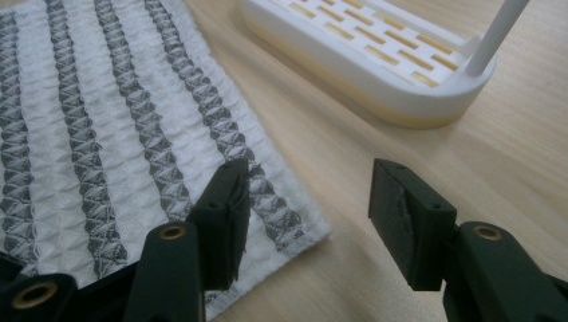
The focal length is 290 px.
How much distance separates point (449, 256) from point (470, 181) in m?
0.082

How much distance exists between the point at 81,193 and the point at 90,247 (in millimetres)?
28

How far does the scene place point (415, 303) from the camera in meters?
0.111

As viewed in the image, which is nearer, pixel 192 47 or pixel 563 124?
pixel 563 124

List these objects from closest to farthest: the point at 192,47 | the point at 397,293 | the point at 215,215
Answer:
1. the point at 215,215
2. the point at 397,293
3. the point at 192,47

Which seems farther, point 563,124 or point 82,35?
point 82,35

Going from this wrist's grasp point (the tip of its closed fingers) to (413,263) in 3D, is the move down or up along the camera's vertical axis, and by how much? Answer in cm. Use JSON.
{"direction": "down", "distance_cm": 1.9}

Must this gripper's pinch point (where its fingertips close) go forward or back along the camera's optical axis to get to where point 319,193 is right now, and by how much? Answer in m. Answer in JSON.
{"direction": "forward", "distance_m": 0.025}

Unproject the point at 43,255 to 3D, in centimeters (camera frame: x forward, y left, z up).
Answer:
(12.3, 10.2, -4.0)

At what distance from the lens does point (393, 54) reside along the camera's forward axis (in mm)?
165

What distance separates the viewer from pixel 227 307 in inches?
4.40

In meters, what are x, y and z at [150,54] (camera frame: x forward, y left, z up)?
(0.186, 0.085, 0.068)

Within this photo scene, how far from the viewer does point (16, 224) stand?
0.130 m

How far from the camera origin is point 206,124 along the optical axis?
0.152 m

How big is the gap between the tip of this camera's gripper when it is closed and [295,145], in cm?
4.1

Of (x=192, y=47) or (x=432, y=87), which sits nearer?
(x=432, y=87)

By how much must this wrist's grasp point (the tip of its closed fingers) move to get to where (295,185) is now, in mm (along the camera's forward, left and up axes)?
(17, 4, -4)

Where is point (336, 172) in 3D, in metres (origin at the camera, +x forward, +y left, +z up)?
(0.142, -0.026, -0.006)

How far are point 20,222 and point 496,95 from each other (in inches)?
9.68

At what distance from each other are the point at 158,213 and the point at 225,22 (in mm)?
146

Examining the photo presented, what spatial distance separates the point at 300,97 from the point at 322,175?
5.1 centimetres

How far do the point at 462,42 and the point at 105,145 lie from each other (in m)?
0.200

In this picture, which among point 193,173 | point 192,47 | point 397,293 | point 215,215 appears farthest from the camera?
point 192,47

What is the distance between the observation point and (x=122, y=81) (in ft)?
0.568

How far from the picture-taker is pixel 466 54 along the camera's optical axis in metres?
0.156

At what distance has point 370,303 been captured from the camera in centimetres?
11.2

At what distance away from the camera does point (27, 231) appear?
128 mm
